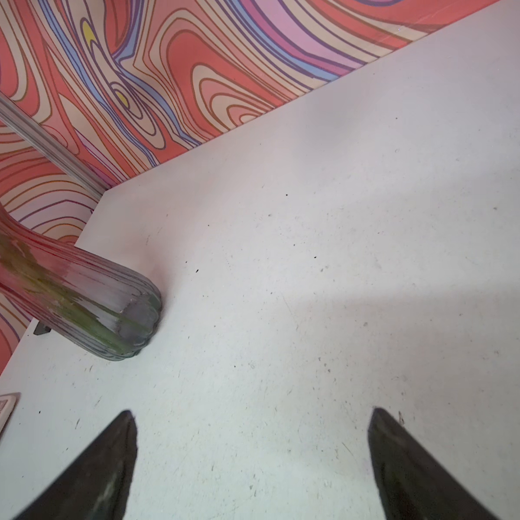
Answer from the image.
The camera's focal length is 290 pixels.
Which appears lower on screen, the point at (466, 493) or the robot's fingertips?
the point at (466, 493)
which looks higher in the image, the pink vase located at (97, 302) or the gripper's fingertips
the pink vase located at (97, 302)
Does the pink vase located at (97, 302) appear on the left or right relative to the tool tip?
left
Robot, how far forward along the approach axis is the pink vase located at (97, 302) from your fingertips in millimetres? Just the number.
198
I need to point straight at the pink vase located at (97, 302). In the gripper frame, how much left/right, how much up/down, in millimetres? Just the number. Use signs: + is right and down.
(-156, 90)
